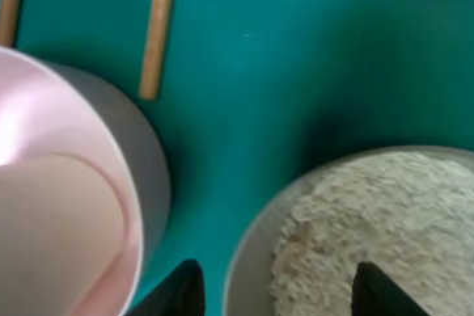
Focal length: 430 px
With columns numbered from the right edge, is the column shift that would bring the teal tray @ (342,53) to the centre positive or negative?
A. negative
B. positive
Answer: B
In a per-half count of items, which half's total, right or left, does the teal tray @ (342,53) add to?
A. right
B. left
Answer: A
